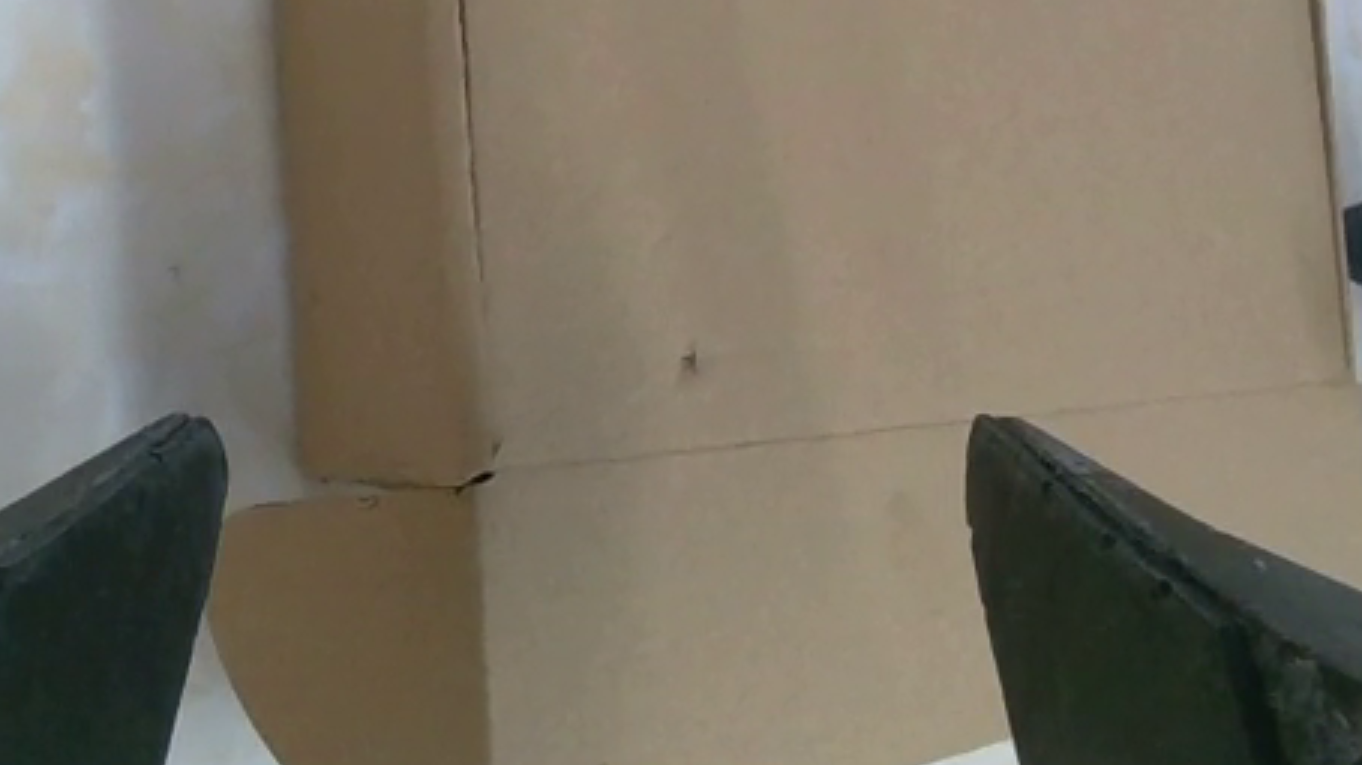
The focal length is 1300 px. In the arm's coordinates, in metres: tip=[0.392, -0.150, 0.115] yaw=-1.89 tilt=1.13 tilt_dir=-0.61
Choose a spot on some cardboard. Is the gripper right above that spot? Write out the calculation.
Cardboard: pixel (802, 64)
Where the gripper would land: (407, 465)
Offset right in the picture ≈ 0.067 m
Offset up in the picture ≈ 0.071 m
Picture right, in the arm's axes = (cos(yaw), sin(yaw)) = (cos(-1.89), sin(-1.89)) = (-0.314, -0.949)
Picture up, in the arm's axes = (-sin(yaw), cos(yaw)) = (0.949, -0.314)
Move = offset right × picture right + offset up × picture up = 0.067 × (-0.314, -0.949) + 0.071 × (0.949, -0.314) = (0.046, -0.086) m
Target = tip + move = (0.392, -0.150) + (0.046, -0.086) = (0.438, -0.236) m
Length of the move = √(0.046² + (-0.086)²) = 0.098 m
Lined up (within 0.02 m)? 0.098 ≥ 0.02, so no
